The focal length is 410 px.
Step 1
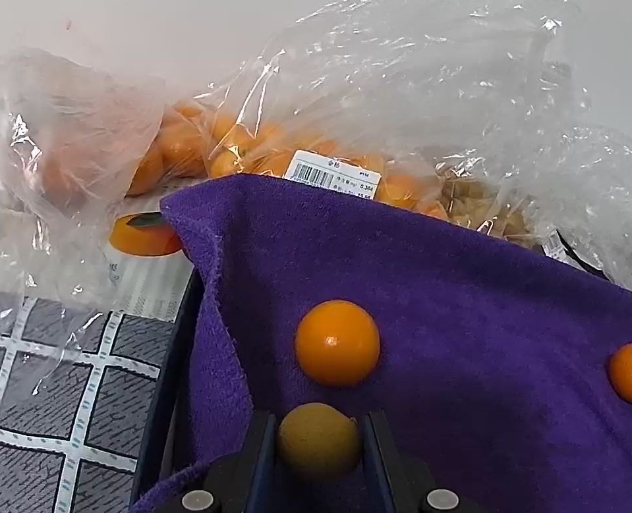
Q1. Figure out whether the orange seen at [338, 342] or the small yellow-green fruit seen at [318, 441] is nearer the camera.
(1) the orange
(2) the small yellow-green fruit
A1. (2)

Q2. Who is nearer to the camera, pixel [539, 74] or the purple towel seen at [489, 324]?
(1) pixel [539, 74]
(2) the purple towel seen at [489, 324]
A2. (2)

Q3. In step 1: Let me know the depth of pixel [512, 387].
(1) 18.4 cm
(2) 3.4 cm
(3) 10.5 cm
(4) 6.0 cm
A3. (1)

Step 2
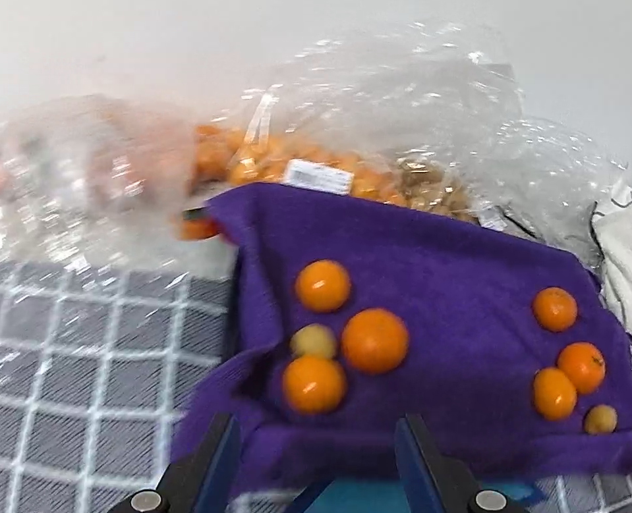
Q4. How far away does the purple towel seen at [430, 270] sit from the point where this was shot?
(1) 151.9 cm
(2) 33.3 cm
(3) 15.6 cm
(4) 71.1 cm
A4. (2)

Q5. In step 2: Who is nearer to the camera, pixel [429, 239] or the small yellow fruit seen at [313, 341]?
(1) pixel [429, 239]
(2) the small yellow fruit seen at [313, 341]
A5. (2)

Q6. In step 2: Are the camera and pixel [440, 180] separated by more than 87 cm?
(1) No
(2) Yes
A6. (1)

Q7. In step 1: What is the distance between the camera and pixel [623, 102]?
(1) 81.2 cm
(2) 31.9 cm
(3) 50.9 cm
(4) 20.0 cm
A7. (2)

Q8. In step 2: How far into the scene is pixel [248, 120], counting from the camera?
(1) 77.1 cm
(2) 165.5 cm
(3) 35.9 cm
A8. (3)

